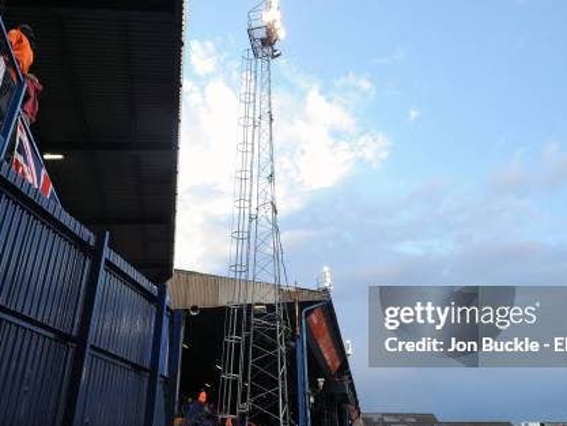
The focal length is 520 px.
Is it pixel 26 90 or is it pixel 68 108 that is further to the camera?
pixel 68 108

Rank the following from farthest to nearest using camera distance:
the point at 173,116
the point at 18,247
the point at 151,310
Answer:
the point at 173,116, the point at 151,310, the point at 18,247

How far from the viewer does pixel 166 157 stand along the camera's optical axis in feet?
59.3

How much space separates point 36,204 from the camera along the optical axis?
510 cm

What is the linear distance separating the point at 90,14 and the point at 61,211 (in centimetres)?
943

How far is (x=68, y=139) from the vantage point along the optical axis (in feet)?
57.0

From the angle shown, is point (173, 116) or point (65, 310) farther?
point (173, 116)

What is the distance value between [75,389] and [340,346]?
38.8 metres

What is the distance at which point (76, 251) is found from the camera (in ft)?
18.9

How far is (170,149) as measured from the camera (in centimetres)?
1767

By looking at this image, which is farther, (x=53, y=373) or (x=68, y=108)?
(x=68, y=108)

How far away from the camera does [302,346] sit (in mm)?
25668

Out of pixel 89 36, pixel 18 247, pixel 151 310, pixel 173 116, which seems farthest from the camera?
pixel 173 116

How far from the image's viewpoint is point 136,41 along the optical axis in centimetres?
1398

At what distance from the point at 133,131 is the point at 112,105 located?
130 cm

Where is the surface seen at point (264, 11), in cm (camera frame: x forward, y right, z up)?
(2424, -87, 926)

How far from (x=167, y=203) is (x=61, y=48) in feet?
25.3

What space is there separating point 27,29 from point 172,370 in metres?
5.84

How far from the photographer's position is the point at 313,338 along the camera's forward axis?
30.8 metres

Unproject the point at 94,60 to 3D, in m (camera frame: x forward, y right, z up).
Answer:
(14.57, -5.22, 4.19)

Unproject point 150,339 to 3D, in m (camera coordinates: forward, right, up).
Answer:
(7.35, -1.90, -1.81)

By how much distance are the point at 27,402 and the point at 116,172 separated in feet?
49.4

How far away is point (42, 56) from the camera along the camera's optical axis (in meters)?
14.4
